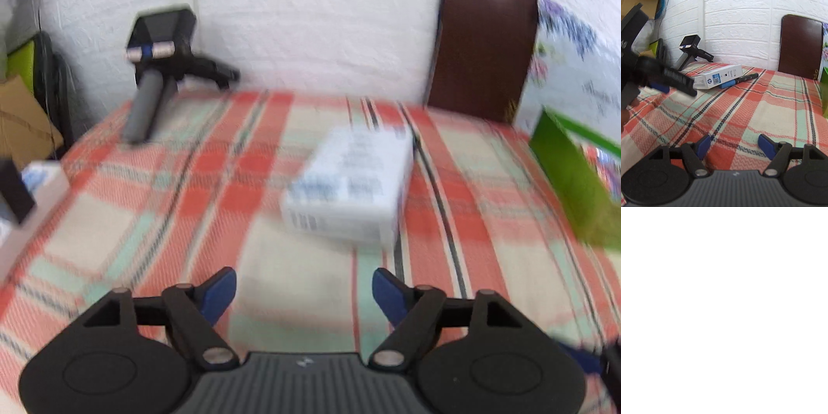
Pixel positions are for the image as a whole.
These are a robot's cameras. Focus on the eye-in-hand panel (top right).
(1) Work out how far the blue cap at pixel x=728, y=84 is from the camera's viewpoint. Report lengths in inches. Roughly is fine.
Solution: 11 in
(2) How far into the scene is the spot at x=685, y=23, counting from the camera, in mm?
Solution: 528 mm
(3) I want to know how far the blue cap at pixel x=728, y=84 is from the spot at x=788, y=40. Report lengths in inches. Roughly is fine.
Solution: 12 in
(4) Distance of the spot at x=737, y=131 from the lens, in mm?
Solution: 166 mm
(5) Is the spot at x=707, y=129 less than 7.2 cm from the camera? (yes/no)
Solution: no
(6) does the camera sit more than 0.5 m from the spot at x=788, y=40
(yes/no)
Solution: no
